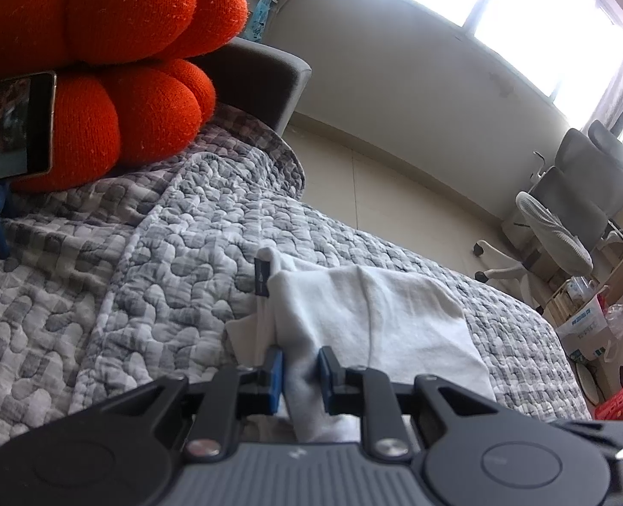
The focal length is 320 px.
Where along the depth axis is pixel (135, 378), counting from the camera (centimetres)? No need to be exact. Leave out the unit. -> 14
Can you tell me whether pixel (297, 79) or pixel (512, 130) is closer to the camera? -> pixel (297, 79)
Which one is more distant from the lens: pixel (257, 396) or pixel (549, 128)? -> pixel (549, 128)
the depth at pixel (397, 318) (centimetres)? No need to be exact. Leave out the unit. -> 20
Let me know the depth of pixel (112, 105). Give it in centimetres. No need to be exact. Leave out the unit. -> 23
